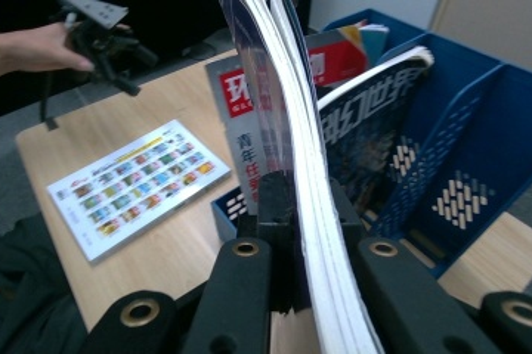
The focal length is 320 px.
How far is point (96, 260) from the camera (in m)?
0.466
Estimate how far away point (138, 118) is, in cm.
68.6
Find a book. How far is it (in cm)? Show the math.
Pixel: (118, 195)
Edge pixels: (69, 225), (199, 142)
Apparent span = √((199 - 69)² + (225 - 142)²) = 154 px
Actual span ≈ 25.5 cm
Distance = focal length · actual span / apparent span = 320 · 25.5 / 154 = 53.0 cm
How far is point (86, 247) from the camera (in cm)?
47.1
